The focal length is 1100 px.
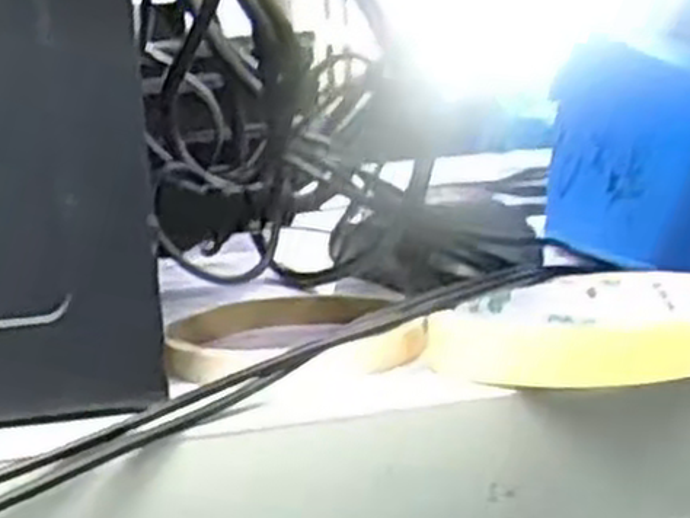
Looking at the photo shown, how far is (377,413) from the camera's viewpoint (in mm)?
288

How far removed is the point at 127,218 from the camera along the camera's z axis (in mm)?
277

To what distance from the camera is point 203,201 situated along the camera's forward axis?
1.094 feet

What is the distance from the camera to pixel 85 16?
0.267m

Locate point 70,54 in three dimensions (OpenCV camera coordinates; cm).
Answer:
(-6.6, -4.8, 26.8)

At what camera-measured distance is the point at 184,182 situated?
1.098ft

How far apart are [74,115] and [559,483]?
6.36 inches

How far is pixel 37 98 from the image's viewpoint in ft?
0.877

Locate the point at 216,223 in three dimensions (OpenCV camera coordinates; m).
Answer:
(-0.040, -0.010, 0.337)

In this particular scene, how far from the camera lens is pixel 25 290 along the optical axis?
0.275 meters

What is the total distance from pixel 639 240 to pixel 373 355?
0.144 m

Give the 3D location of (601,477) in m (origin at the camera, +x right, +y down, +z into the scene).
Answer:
(0.072, 0.061, 0.305)

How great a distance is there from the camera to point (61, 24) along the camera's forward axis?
266 mm

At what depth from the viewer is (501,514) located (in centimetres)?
29.9

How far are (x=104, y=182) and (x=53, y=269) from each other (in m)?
0.026
